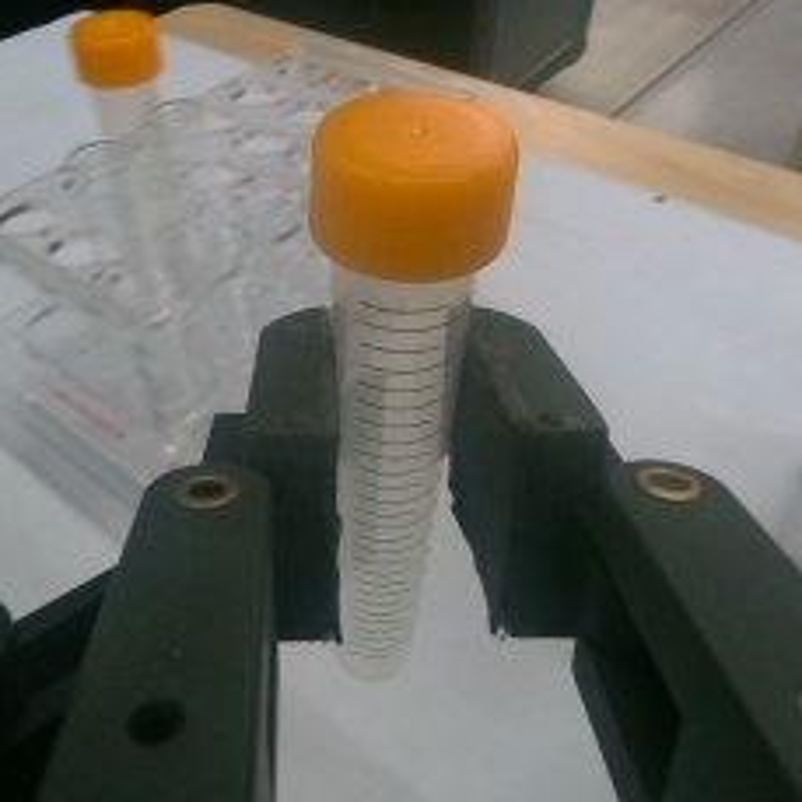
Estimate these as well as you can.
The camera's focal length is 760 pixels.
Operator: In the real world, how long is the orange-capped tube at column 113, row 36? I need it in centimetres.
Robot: 2.8 cm
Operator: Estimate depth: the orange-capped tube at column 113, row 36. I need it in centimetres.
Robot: 17.5 cm
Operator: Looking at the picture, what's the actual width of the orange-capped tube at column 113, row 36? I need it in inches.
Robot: 0.7 in
